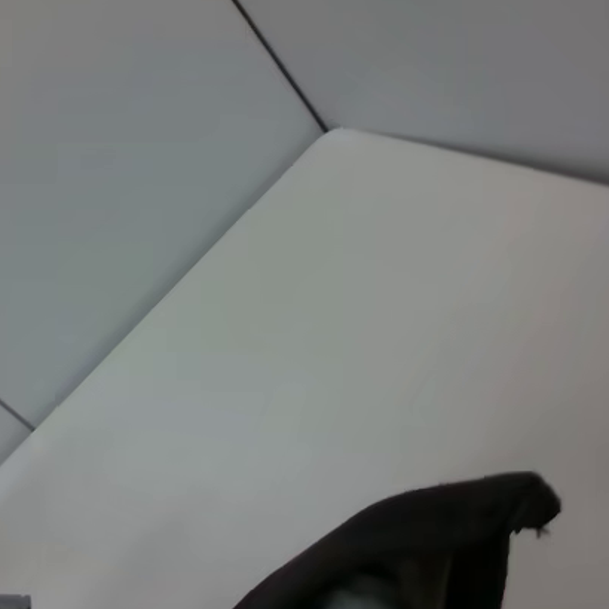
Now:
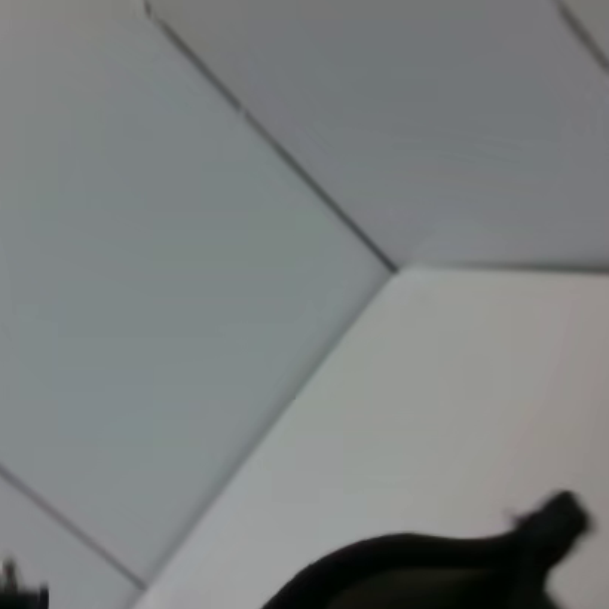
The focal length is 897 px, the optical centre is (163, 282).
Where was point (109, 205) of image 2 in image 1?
[27, 21]
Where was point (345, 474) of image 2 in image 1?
[251, 346]
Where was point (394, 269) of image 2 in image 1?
[325, 129]
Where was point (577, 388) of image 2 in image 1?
[506, 296]
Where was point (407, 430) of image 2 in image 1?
[322, 310]
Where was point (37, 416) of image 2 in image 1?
out of view
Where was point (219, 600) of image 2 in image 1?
[108, 456]
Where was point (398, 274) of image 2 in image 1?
[328, 134]
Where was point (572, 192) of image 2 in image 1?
[542, 87]
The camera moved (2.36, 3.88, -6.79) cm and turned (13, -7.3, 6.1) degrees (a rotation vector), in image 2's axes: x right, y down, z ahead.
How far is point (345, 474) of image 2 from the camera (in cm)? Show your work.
In image 1: (251, 346)
Lens distortion: small
Corrected for the turn = (251, 346) rotated by (-13, 7.3, -6.1) degrees = (393, 544)
Shift in y = 544 - 474 = 70 px
Pixels from centre = 544 - 282 = 262 px
Depth = (focal length * move down - pixels from centre * move ahead) / shift = (897 * 3.88 - 262 * (-6.79)) / 70 = (3480.36 - (-1778.98)) / 70 = 5259.34 / 70 = 75.1 cm
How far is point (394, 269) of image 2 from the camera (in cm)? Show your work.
In image 1: (325, 129)
Lens distortion: small
Corrected for the turn = (325, 129) rotated by (-13, 7.3, -6.1) degrees = (437, 310)
Shift in x = 437 - 394 = 43 px
Pixels from centre = 437 - 163 = 274 px
Depth = (focal length * move right - pixels from centre * move ahead) / shift = (897 * 2.36 - 274 * (-6.79)) / 43 = (2116.92 - (-1860.46)) / 43 = 3977.38 / 43 = 92.5 cm
